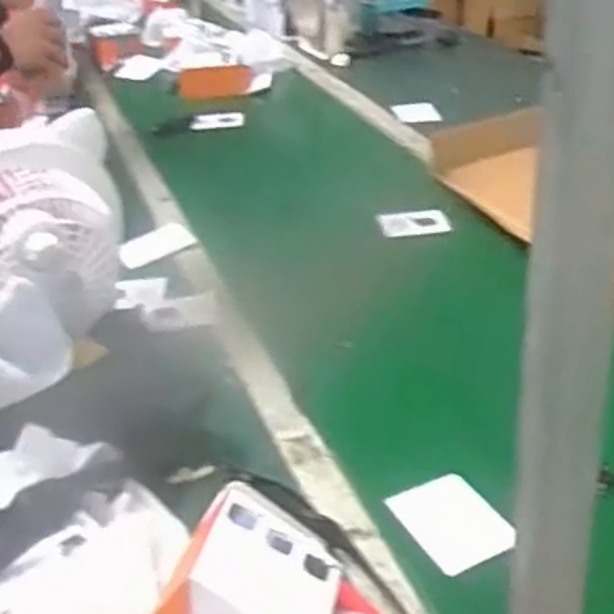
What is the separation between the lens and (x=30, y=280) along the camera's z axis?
0.810m

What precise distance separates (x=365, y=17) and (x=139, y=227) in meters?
0.848

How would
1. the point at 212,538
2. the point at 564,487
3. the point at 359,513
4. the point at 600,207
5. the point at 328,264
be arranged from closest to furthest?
1. the point at 600,207
2. the point at 564,487
3. the point at 212,538
4. the point at 359,513
5. the point at 328,264

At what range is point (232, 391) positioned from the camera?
881 millimetres

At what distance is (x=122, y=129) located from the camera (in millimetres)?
1544

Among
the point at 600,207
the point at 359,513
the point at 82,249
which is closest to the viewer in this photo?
the point at 600,207

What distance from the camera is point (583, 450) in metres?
0.378

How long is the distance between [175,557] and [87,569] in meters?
0.072

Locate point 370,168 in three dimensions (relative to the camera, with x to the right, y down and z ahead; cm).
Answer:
(13.0, -28.2, 188.1)

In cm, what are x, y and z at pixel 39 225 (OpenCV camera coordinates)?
(-23.1, -7.0, 80.2)

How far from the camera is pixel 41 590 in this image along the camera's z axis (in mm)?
576

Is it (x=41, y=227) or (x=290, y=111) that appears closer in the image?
(x=41, y=227)

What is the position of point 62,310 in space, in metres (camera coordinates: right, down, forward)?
(-0.220, 0.003, 0.833)

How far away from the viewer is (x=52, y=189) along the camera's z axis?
861 millimetres

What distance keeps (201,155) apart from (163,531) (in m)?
1.111

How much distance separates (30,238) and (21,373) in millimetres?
117

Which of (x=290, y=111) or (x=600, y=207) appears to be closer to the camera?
(x=600, y=207)

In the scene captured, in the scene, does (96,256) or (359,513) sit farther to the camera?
(96,256)

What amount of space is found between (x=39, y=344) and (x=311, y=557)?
0.348 m

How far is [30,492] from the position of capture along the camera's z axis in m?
0.671

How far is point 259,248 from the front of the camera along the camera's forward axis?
71.72 inches

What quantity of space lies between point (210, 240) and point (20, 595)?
4.021 feet

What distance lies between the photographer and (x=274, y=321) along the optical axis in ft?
6.156
